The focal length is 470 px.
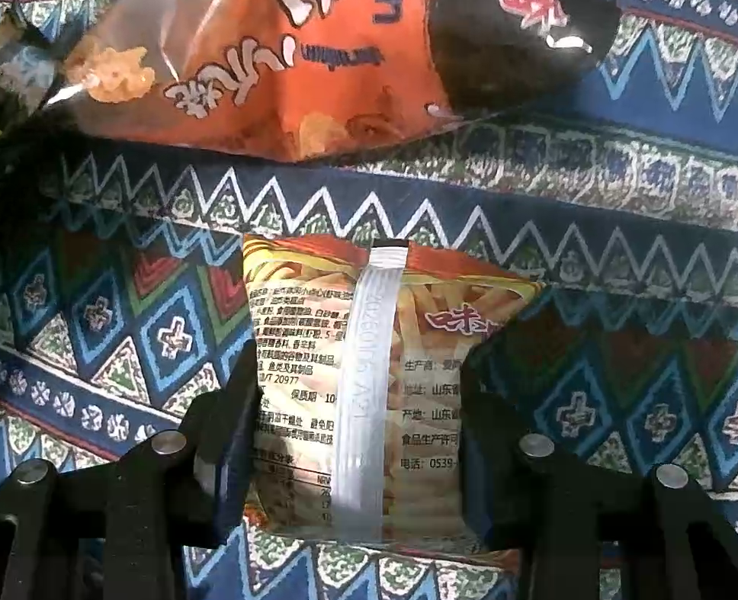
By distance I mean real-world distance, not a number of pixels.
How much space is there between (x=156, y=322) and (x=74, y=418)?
0.186 ft

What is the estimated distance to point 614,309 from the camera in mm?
146

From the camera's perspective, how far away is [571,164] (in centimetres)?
15.0

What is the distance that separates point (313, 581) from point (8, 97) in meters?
0.23

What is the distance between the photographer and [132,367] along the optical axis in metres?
0.16

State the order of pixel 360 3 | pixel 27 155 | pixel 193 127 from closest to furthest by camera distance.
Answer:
pixel 360 3
pixel 193 127
pixel 27 155

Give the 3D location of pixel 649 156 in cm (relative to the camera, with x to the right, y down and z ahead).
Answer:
(10.3, -4.9, 14.4)

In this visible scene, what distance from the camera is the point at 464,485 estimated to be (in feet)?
0.28

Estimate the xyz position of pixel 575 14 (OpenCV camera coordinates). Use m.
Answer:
(0.039, -0.051, 0.069)

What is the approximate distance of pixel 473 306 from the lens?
3.95 inches

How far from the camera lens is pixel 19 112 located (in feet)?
0.48

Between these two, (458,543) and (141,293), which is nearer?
(458,543)

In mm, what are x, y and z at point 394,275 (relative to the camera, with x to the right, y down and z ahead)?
(6, -5, 106)

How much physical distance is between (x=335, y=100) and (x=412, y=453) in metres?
0.09

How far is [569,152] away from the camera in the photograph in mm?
150

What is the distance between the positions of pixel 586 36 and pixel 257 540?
0.564ft

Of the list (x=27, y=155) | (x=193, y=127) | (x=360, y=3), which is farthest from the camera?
(x=27, y=155)

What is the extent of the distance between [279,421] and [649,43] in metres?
0.18

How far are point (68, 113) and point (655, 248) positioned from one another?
19.4cm

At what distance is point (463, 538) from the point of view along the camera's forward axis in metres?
0.09

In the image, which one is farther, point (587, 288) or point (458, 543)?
point (587, 288)

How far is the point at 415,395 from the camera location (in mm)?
91

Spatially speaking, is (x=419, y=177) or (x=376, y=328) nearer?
(x=376, y=328)
